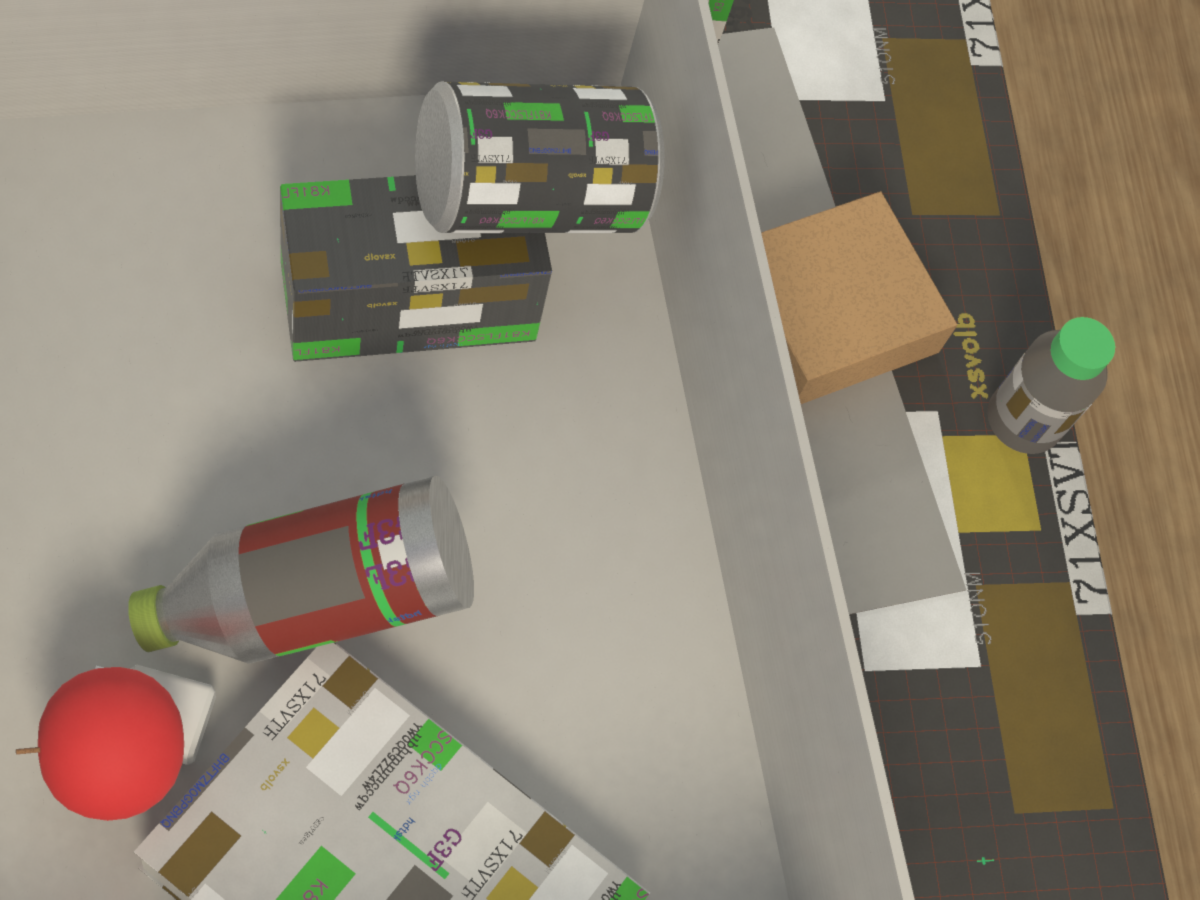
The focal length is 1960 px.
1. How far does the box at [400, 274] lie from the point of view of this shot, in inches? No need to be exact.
39 inches
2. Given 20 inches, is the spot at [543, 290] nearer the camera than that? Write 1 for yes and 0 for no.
0
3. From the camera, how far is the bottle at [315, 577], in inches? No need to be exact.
35 inches
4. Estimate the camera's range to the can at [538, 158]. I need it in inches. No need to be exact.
37 inches
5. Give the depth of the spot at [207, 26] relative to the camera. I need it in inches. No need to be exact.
40 inches
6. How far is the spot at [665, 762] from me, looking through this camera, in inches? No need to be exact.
39 inches
